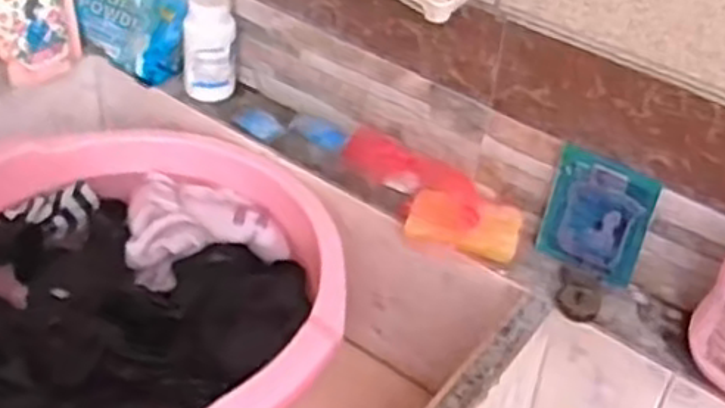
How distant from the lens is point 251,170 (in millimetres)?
957

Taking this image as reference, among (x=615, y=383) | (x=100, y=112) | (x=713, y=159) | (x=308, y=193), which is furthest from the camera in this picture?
(x=100, y=112)

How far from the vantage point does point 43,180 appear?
932 mm

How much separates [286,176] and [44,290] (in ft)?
0.858

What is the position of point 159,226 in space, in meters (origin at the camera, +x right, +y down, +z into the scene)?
(-0.207, 0.022, 0.914)

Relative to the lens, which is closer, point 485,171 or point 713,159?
point 713,159

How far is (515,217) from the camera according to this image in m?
0.854

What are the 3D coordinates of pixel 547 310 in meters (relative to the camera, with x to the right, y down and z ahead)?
(0.162, 0.092, 0.788)

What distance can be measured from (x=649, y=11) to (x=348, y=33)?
0.322 metres

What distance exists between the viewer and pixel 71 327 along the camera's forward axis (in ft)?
2.564

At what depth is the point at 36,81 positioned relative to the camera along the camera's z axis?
1015 mm

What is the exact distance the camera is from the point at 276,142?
95.7 cm

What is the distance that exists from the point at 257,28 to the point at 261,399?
0.433 meters

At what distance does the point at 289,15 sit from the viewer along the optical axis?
937 millimetres

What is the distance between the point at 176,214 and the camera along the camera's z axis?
93.3cm

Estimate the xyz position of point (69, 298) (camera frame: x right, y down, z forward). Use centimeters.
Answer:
(-28.2, 9.0, 86.8)

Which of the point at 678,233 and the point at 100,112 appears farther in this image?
the point at 100,112

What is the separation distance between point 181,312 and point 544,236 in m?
0.342

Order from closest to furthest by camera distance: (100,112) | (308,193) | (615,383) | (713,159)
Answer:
(713,159) → (615,383) → (308,193) → (100,112)

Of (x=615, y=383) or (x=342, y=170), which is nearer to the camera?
(x=615, y=383)

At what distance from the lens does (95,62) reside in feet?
3.501

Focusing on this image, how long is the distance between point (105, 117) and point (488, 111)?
52.7cm

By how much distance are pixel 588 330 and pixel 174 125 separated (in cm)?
51.4
